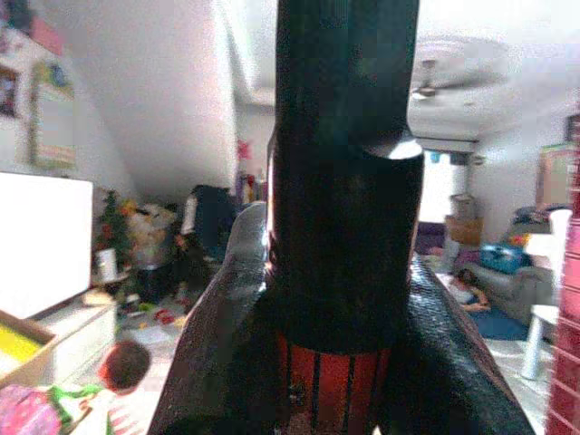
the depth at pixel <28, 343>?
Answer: 97.4 cm
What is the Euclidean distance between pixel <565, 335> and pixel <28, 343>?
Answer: 120.1 cm
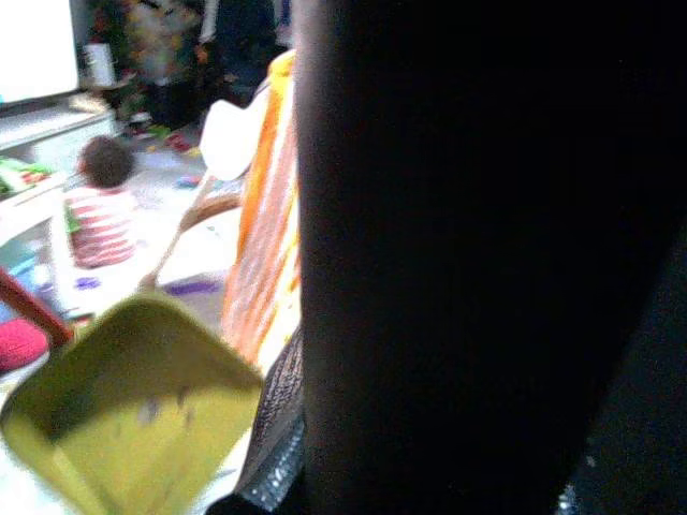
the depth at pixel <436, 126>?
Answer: 6.0 cm
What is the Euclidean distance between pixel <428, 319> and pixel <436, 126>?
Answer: 2.8 cm
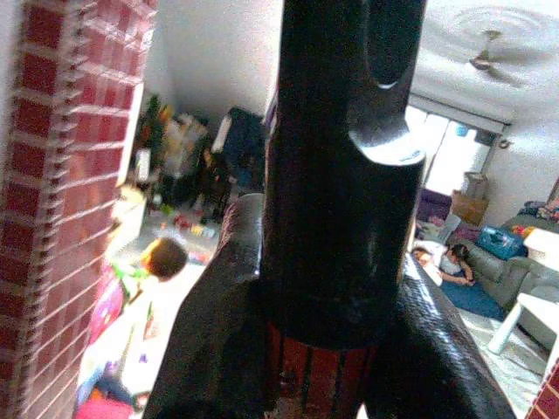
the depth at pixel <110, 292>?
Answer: 87.9 cm
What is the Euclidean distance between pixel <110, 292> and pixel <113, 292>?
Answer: 0.8 cm
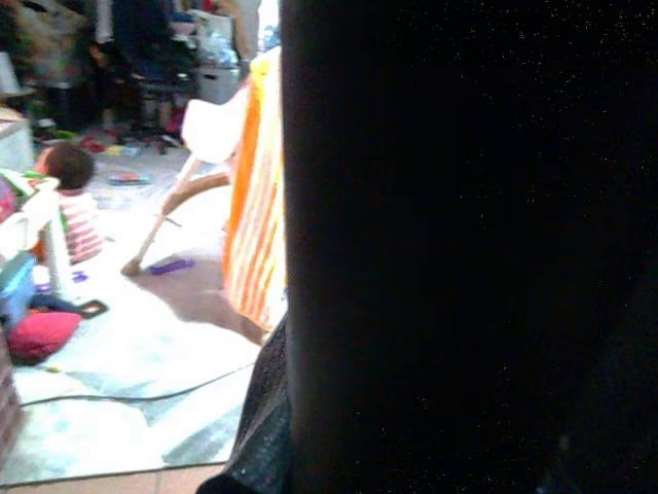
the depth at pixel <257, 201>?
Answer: 115.6 cm
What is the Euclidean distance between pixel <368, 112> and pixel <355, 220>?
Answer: 1.6 cm
